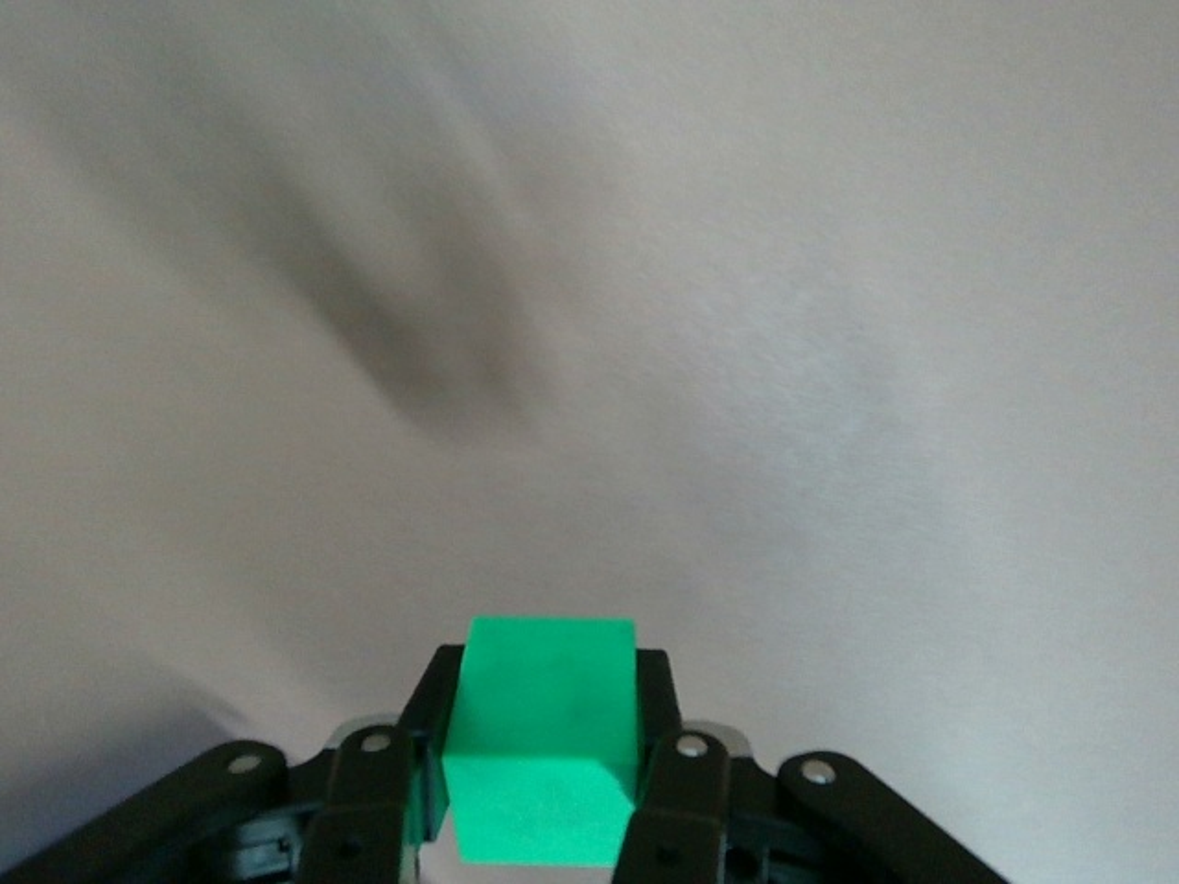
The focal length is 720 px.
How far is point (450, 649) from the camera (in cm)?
15.6
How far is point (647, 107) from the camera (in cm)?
16.3
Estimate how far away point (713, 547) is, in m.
0.224
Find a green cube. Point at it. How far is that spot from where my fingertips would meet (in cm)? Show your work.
Where the fingertips would meet: at (550, 719), depth ≈ 16.4 cm
Green cube: at (542, 737), depth ≈ 12.1 cm
Ahead = object depth − fingertip depth = 12.1 − 16.4 = -4.3 cm
Right of the fingertips ≈ 0.1 cm
Down from the fingertips ≈ -1.3 cm
Distance = √(ahead² + right² + down²) = √((-4.3)² + 0.1² + (-1.3)²) = 4.5 cm
